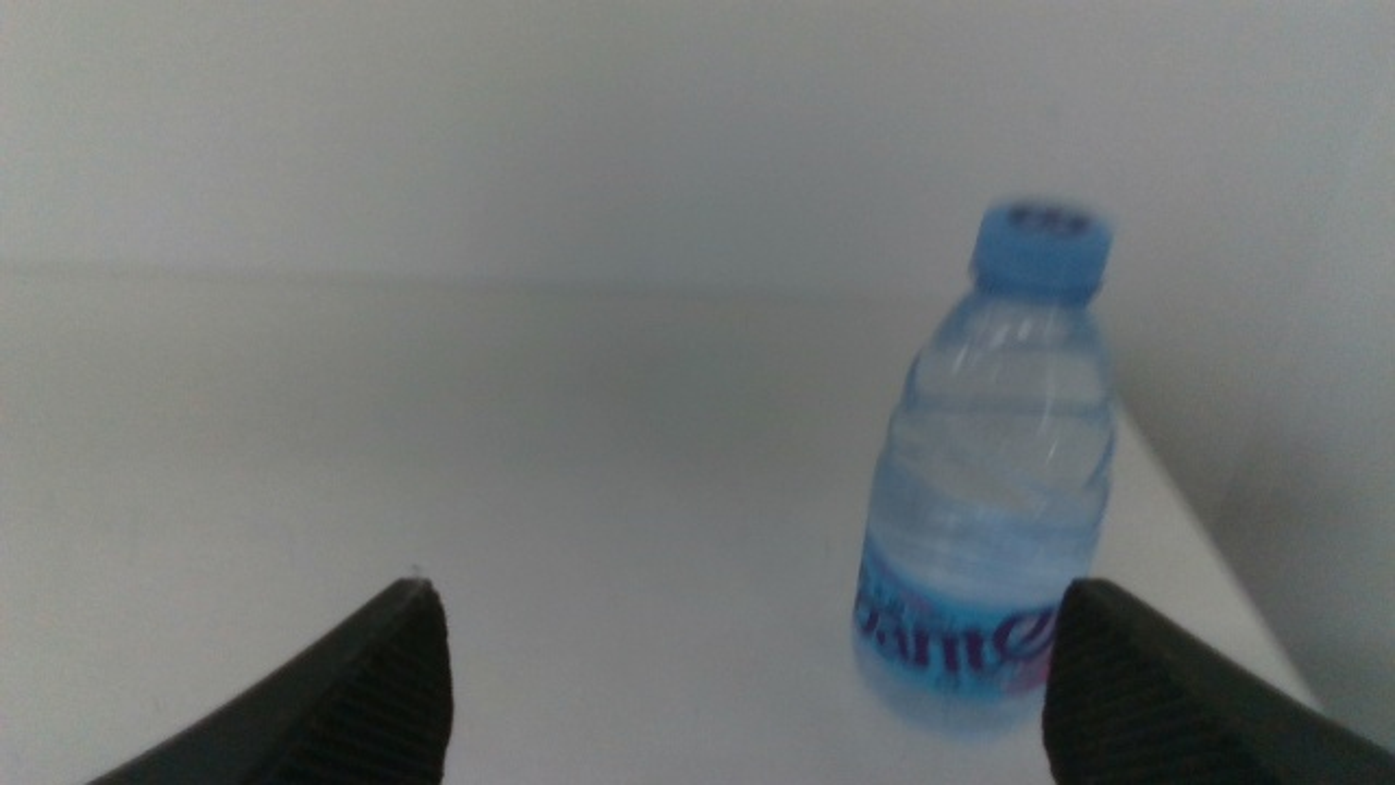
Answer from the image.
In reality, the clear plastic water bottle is 60 millimetres wide.
